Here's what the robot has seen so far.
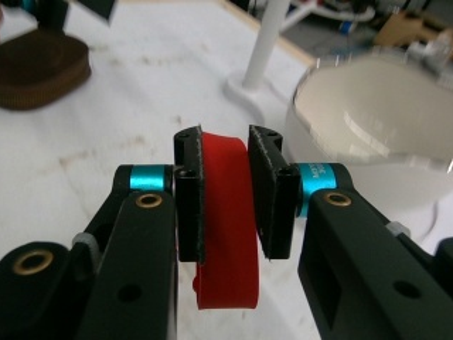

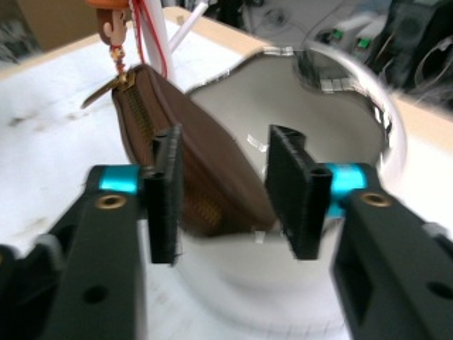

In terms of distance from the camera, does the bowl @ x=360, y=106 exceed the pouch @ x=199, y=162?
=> Yes
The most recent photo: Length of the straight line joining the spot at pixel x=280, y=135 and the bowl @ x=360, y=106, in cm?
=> Roughly 5.6 centimeters in a straight line.
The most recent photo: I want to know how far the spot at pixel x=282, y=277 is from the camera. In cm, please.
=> It's about 14.6 centimeters away.
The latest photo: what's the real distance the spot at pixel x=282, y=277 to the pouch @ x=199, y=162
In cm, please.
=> It's about 7.6 centimeters.
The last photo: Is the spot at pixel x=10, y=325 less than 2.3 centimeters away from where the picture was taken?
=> No
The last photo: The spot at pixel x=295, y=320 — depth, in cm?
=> The camera is 17.1 centimeters from the spot at pixel x=295, y=320.
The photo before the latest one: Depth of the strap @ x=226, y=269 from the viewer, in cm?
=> Estimated at 9.8 centimeters.
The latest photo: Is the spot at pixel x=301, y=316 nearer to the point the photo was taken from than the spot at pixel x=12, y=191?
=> Yes
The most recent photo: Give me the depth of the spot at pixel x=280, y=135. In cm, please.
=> Depth: 10.4 centimeters.
